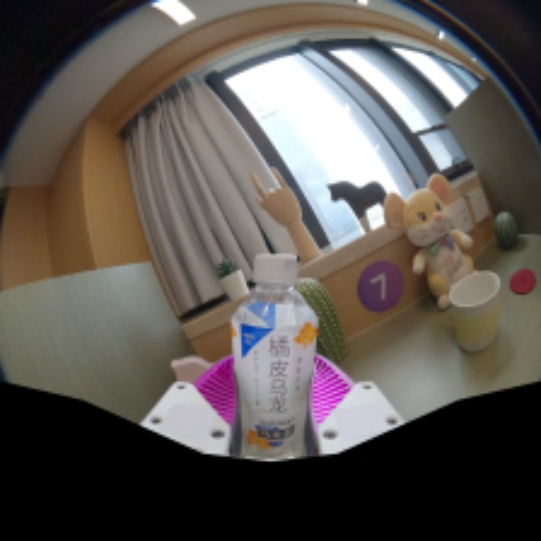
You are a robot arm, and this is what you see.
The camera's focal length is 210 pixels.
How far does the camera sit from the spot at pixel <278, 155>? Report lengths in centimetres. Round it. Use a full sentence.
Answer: From the lens, the spot at pixel <278, 155> is about 91 cm away.
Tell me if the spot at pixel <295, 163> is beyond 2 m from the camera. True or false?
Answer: false
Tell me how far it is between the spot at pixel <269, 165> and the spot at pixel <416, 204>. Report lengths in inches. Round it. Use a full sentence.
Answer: The spot at pixel <269, 165> and the spot at pixel <416, 204> sit about 30 in from each other.
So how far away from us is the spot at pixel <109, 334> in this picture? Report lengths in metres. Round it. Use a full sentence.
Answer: In camera coordinates, the spot at pixel <109, 334> has a depth of 0.30 m.
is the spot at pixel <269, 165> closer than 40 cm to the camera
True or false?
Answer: false
